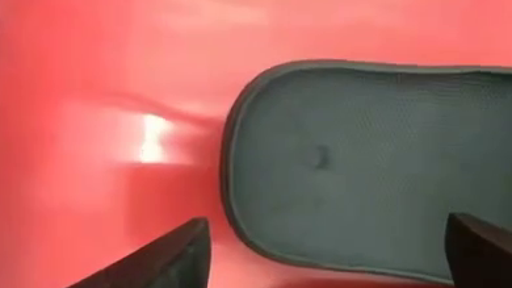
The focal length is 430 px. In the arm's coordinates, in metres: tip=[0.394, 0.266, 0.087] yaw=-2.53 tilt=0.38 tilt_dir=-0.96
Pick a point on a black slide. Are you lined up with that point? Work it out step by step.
Black slide: pixel (374, 146)
Spot straight below the gripper: (321, 215)
Error right in the image ≈ 0.021 m
Error up in the image ≈ 0.027 m
Image right, in the arm's axes = (cos(yaw), sin(yaw)) = (cos(-2.53), sin(-2.53)) = (-0.819, -0.574)
Image up, in the arm's axes = (-sin(yaw), cos(yaw)) = (0.574, -0.819)
Move = error right × image right + error up × image up = 0.021 × (-0.819, -0.574) + 0.027 × (0.574, -0.819) = (-0.002, -0.034) m
Goal = tip + move = (0.394, 0.266) + (-0.002, -0.034) = (0.392, 0.232) m
Length of the move = √((-0.002)² + (-0.034)²) = 0.034 m
Lined up (within 0.02 m)? 0.034 ≥ 0.02, so no
